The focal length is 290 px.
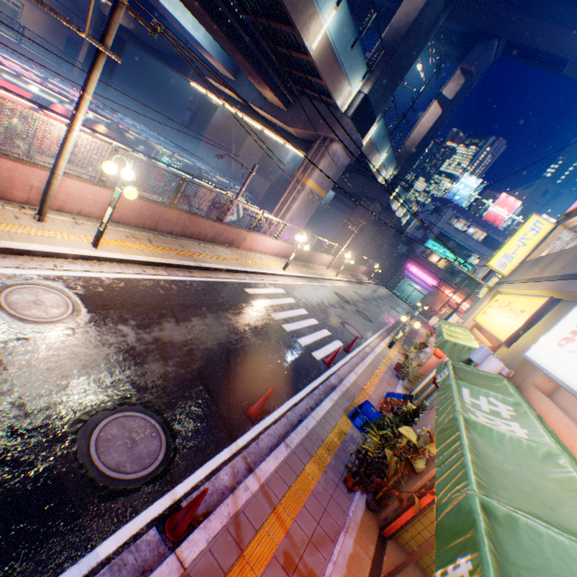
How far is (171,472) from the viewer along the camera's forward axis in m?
4.26

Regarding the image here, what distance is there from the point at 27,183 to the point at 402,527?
430 inches

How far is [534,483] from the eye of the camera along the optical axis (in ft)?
7.40

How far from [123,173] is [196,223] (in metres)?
4.59

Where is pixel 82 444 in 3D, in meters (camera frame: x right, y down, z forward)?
(-2.78, 2.11, 3.89)

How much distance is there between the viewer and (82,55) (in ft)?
102

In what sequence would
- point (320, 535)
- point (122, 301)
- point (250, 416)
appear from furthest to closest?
point (122, 301)
point (250, 416)
point (320, 535)

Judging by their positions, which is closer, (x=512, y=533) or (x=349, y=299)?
(x=512, y=533)

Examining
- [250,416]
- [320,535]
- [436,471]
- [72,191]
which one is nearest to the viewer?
[436,471]

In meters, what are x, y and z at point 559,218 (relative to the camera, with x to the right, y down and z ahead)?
(10.62, -2.74, 11.30)

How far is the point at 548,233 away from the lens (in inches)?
425

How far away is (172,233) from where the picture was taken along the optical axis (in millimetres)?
11125

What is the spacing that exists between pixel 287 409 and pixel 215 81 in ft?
80.1

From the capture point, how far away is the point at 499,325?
7.62 m

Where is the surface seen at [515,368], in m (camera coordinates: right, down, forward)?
(4.22, 1.49, 5.38)

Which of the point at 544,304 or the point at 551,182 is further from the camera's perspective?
the point at 551,182

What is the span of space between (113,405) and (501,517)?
4.99 metres

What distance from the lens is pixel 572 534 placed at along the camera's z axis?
1.73 meters

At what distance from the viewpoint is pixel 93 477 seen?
367cm

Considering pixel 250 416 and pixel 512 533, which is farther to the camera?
pixel 250 416

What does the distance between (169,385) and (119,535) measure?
7.97 feet

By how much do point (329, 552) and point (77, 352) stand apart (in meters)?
5.21

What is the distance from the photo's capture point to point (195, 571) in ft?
10.9
